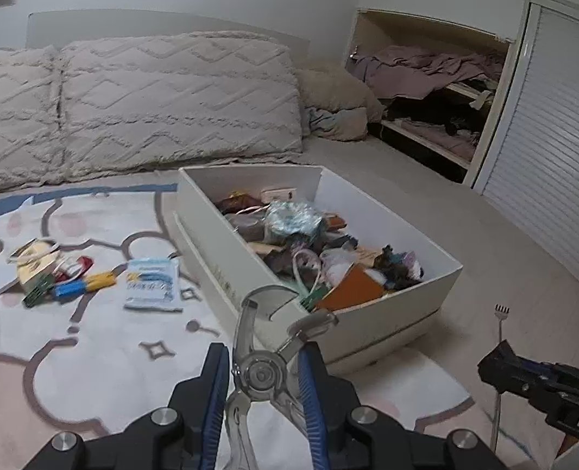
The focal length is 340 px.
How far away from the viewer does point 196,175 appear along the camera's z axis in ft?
1.504

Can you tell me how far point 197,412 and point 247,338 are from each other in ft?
0.153

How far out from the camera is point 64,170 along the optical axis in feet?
1.929

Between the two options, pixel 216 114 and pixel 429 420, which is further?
pixel 216 114

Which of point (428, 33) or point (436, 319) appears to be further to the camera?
point (428, 33)

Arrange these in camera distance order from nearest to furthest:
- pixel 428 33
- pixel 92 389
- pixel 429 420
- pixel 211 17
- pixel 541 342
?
pixel 92 389 → pixel 429 420 → pixel 541 342 → pixel 211 17 → pixel 428 33

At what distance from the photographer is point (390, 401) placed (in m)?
0.310

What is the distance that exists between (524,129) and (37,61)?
1.433 meters

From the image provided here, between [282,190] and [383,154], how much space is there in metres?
0.804

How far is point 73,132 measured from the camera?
62.7cm

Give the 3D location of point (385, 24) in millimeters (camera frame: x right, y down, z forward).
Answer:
(512, -1096, 1432)

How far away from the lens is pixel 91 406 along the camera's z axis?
22.4cm

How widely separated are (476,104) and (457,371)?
100.4 cm

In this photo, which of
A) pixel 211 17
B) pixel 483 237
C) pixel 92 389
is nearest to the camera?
pixel 92 389

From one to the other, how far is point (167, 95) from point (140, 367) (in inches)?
26.56

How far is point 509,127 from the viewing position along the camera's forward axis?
0.937 meters

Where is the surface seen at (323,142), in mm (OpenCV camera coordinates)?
(125, -334, 1170)

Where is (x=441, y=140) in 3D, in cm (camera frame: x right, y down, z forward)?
(63.3, -40.2, 124.8)

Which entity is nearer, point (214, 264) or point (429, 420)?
point (429, 420)

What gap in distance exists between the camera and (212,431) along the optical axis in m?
0.074

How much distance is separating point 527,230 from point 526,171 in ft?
0.656

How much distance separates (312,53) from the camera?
1.407 metres

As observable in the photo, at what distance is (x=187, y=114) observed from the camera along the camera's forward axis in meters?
0.757
